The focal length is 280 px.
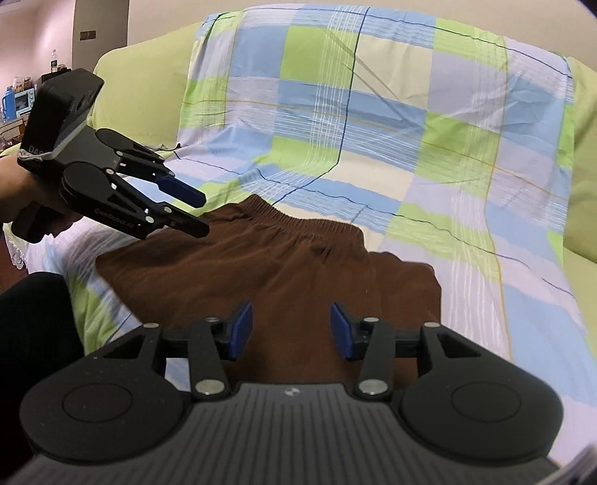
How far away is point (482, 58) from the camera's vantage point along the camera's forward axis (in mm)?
382

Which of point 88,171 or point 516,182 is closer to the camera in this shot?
point 88,171

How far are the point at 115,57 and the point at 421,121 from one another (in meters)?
1.206

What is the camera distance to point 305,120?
0.607 meters

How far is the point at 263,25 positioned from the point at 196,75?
0.251 meters

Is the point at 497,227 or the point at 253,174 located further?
the point at 253,174

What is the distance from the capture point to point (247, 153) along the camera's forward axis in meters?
0.655

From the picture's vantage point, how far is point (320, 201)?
0.464 m

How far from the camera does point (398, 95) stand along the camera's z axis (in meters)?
0.497

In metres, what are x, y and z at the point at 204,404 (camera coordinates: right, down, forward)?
(-0.020, 0.034, 0.051)

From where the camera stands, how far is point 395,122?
52.5cm

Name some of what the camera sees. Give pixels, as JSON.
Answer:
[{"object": "gathered elastic waistband", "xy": [298, 223]}]

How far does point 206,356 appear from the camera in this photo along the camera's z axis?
0.231 ft

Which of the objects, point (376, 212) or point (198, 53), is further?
point (198, 53)

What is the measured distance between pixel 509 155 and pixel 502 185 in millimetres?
68

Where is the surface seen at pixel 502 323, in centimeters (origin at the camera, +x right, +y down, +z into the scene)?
(22.6, 8.4, 23.4)

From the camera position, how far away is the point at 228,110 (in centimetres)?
66.6

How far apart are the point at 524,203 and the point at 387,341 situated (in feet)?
1.909
